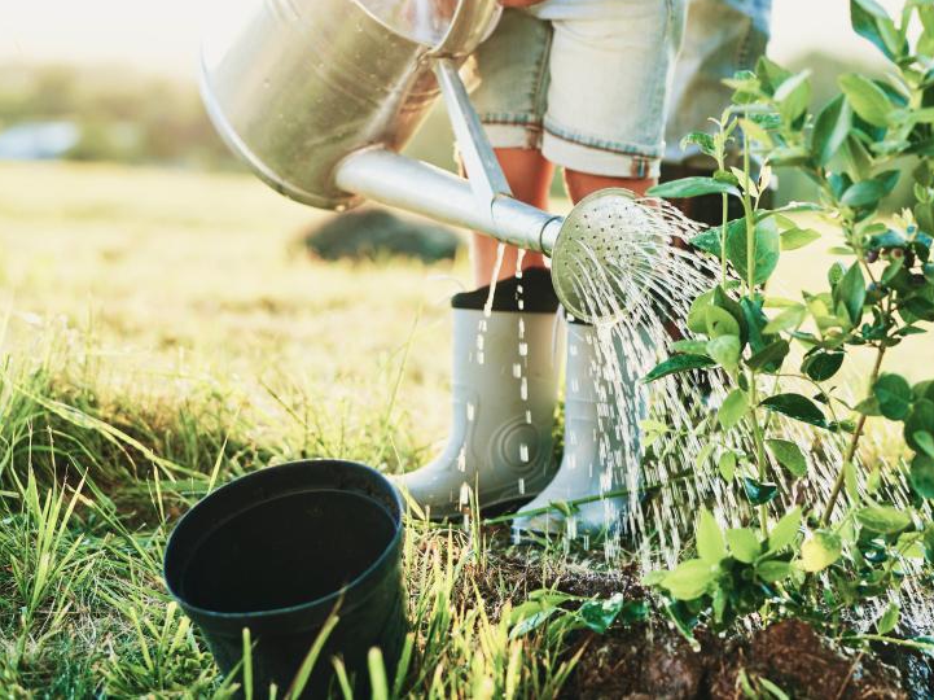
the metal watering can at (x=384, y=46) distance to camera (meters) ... 1.77
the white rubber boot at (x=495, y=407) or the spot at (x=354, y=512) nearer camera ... spot at (x=354, y=512)
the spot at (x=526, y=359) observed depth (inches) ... 76
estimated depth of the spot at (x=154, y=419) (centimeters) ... 196
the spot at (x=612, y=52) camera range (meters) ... 1.91
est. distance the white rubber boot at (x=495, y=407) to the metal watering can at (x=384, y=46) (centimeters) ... 38
